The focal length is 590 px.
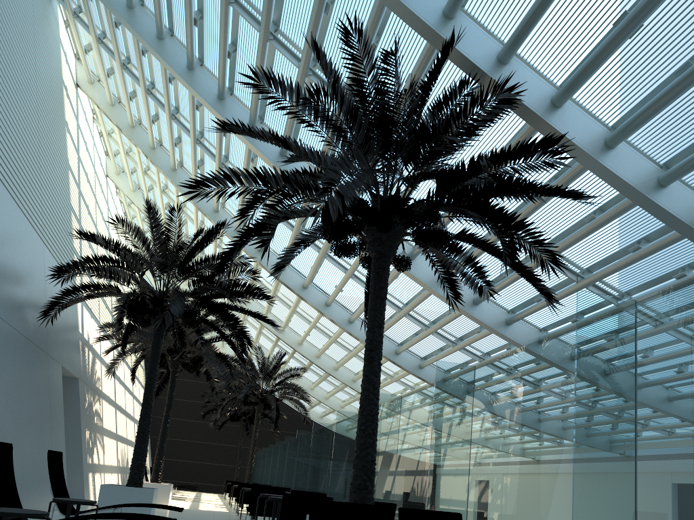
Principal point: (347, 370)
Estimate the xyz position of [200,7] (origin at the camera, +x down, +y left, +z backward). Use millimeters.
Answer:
(-7503, 3032, -12210)

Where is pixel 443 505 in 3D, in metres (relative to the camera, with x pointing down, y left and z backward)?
(1.58, -1.13, -6.88)

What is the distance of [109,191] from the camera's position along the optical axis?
25.5 m

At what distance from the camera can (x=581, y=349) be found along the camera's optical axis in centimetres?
438

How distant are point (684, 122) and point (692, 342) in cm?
2919

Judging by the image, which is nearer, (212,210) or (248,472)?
(212,210)

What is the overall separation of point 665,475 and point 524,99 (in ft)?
19.9

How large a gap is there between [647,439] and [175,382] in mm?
15816

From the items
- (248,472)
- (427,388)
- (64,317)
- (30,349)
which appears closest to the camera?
(427,388)

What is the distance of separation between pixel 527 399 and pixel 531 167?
3.51 m

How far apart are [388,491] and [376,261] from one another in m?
3.92

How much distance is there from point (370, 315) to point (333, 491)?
5.66 meters

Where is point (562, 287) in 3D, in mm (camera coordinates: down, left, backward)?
(-1759, -4588, -12599)

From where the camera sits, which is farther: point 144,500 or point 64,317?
point 64,317

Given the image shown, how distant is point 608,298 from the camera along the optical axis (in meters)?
4.51

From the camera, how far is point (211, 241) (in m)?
13.5

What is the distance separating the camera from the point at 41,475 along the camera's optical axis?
11392 mm

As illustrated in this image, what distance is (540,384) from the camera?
5753 millimetres

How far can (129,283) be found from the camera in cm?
1214

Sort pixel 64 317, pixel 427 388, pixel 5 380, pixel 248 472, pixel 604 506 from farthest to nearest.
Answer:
pixel 248 472 > pixel 64 317 > pixel 5 380 > pixel 427 388 > pixel 604 506

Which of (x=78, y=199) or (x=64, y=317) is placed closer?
(x=64, y=317)

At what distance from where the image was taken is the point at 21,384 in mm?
10548

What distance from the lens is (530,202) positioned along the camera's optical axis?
10.3m
